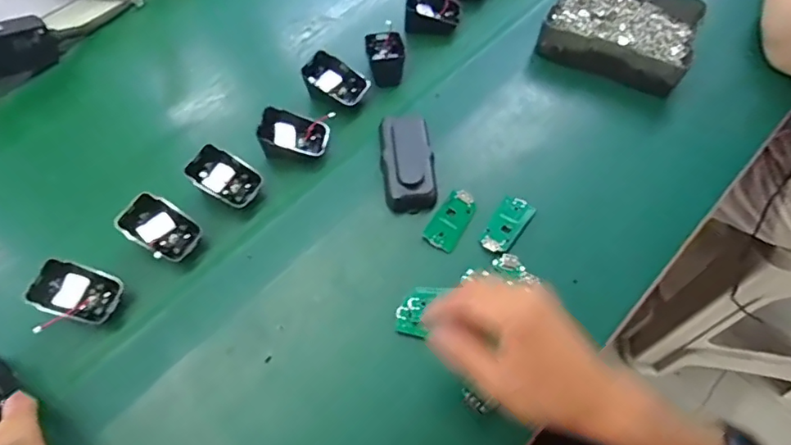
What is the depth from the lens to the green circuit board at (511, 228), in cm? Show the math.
Opposite edges: (524, 199), (488, 251)
True size parallel to the image plane ~ 5.9 cm
Size in the image = sqrt((524 - 488)**2 + (251 - 199)**2) = 63 px
Focal length ~ 510 px
Distance from the camera = focal length * true size / size in the image = 510 * 5.9 / 63 = 47.8 cm
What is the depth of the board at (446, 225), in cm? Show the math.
Opposite edges: (466, 191), (434, 247)
True size parallel to the image plane ~ 6.1 cm
Size in the image = sqrt((466 - 434)**2 + (247 - 191)**2) = 64 px
Distance from the camera = focal length * true size / size in the image = 510 * 6.1 / 64 = 48.6 cm
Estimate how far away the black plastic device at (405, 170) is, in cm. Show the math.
Opposite edges: (401, 116), (413, 213)
True size parallel to the image plane ~ 9.8 cm
Size in the image = sqrt((413 - 401)**2 + (213 - 116)**2) = 98 px
Distance from the camera = focal length * true size / size in the image = 510 * 9.8 / 98 = 51.0 cm
